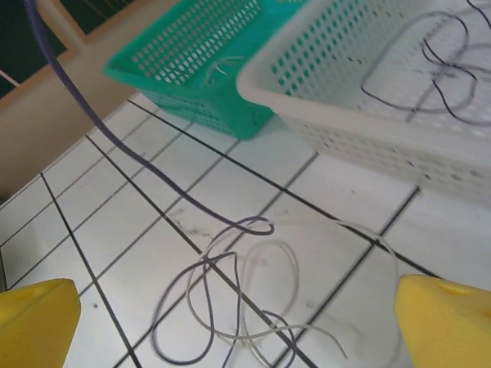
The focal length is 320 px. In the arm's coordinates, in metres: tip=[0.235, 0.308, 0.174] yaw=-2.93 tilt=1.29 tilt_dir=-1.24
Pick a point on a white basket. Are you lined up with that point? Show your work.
White basket: pixel (352, 131)
Spot straight below the gripper: below the picture
Offset right in the picture ≈ 0.056 m
Offset up in the picture ≈ 0.117 m
Picture right, in the arm's axes = (cos(yaw), sin(yaw)) = (cos(-2.93), sin(-2.93)) = (-0.978, -0.210)
Picture up, in the arm's axes = (-sin(yaw), cos(yaw)) = (0.210, -0.978)
Move = offset right × picture right + offset up × picture up = 0.056 × (-0.978, -0.210) + 0.117 × (0.210, -0.978) = (-0.030, -0.126) m
Goal = tip + move = (0.235, 0.308) + (-0.030, -0.126) = (0.205, 0.182) m
Distance to move = √((-0.030)² + (-0.126)²) = 0.130 m
Lined up (within 0.02 m)? 0.130 ≥ 0.02, so no
